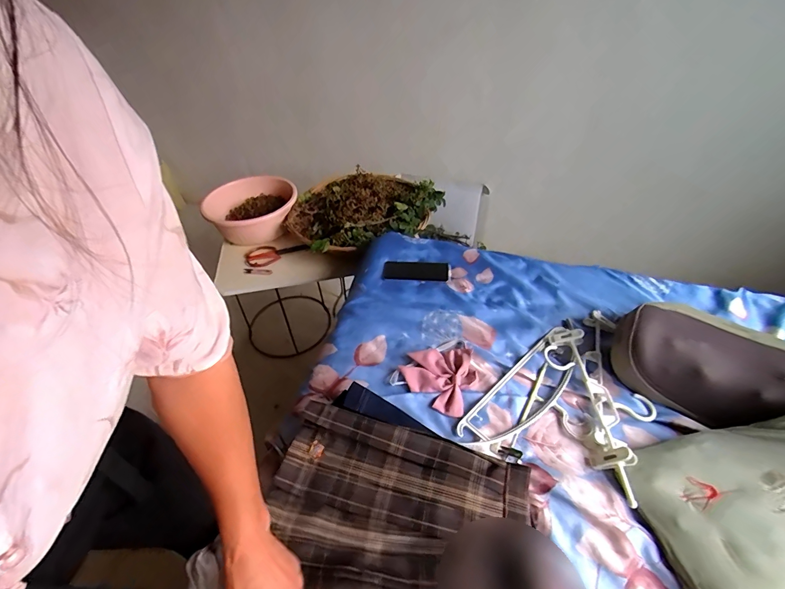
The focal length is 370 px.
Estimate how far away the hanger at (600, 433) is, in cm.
66.4
